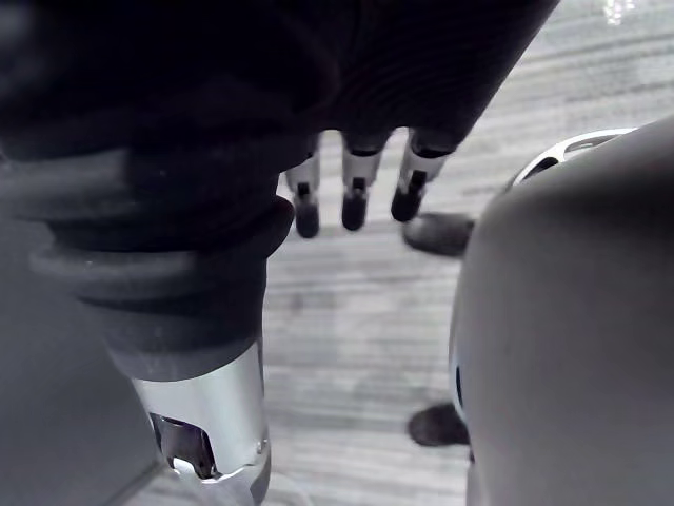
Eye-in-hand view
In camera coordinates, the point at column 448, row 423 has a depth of five hundred thirty millimetres.
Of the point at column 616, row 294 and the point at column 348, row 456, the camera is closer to the point at column 616, row 294.
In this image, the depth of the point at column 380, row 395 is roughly five hundred seventy-one millimetres.
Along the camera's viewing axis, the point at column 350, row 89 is sixty-six millimetres out.
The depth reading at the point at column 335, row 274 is five hundred eighty-seven millimetres.
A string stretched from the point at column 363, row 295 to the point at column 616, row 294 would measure four hundred fifty-five millimetres.
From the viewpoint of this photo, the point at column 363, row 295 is five hundred seventy-one millimetres away.
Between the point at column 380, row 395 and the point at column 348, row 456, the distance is one hundred forty-two millimetres.
